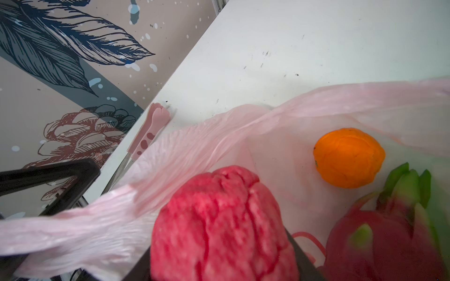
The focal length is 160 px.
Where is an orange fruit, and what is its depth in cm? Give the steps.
Position in the image: (348, 157)
Edge pixels: (331, 184), (362, 132)
Size in the image = √((362 - 331)² + (184 - 132)²) = 61 px
True size ≈ 7.2 cm
Distance = focal length × true size / size in the image = 160 × 7.2 / 61 = 18.9 cm
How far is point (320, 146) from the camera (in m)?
0.212
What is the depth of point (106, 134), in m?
0.439
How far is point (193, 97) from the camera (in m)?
0.397
